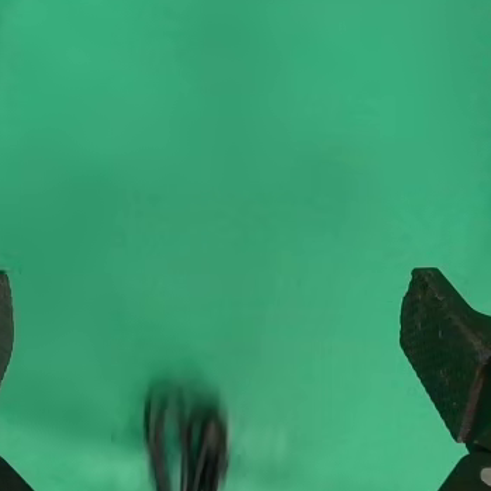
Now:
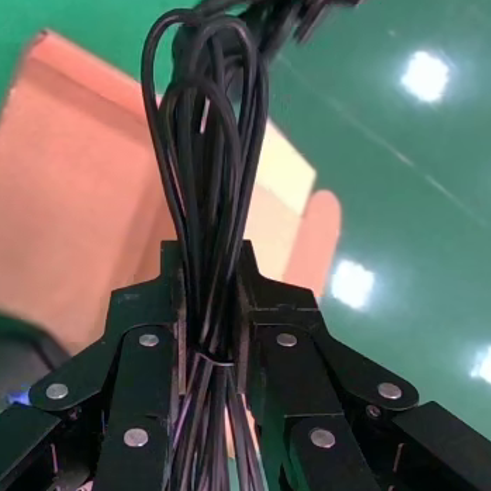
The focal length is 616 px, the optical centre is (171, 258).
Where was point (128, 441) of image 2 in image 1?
on the gripper
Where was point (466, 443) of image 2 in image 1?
on the gripper
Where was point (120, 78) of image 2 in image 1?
out of view
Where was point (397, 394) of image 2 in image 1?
on the gripper
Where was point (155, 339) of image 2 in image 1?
on the gripper
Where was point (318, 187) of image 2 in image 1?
out of view
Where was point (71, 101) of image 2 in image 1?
out of view
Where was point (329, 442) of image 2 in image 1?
on the gripper
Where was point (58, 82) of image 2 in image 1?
out of view
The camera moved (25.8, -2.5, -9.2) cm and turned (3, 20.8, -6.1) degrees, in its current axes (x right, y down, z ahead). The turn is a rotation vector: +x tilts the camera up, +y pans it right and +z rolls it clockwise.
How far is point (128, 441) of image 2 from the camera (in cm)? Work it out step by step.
In image 1: it moves with the camera, so can't triangulate
Estimated depth: about 8.8 cm
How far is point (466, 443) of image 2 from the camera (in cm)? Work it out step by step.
In image 1: it moves with the camera, so can't triangulate
Estimated depth: about 8.9 cm
